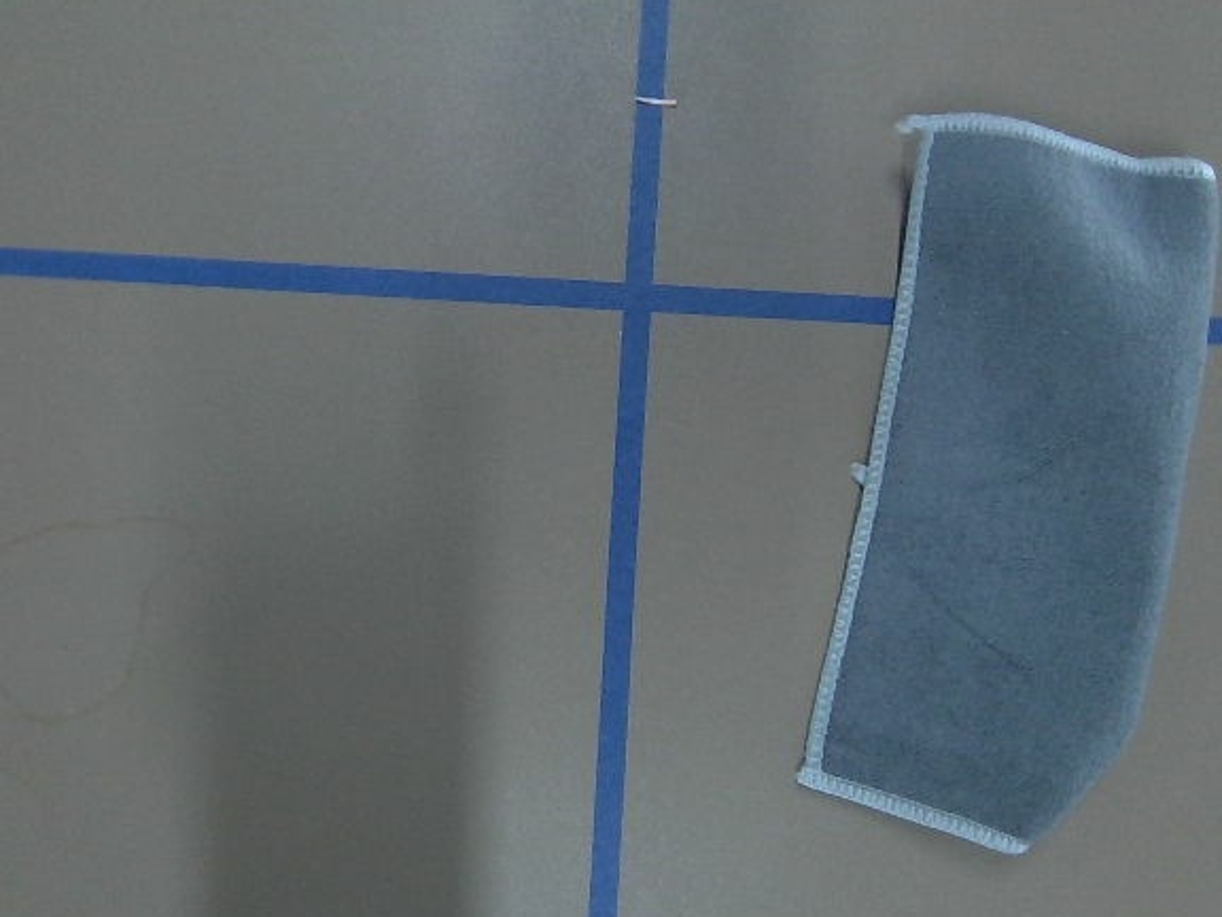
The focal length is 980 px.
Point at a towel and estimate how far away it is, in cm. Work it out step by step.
Pixel: (1004, 584)
Edges: (959, 834), (1071, 138)
Apparent size = sqrt((1071 - 959)**2 + (834 - 138)**2) = 705 px
Actual size ~ 25.4 cm
Depth = focal length * actual size / apparent size = 980 * 25.4 / 705 = 35.3 cm
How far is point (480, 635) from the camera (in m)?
0.35
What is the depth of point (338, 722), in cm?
34.5
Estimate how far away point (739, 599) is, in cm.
34.9
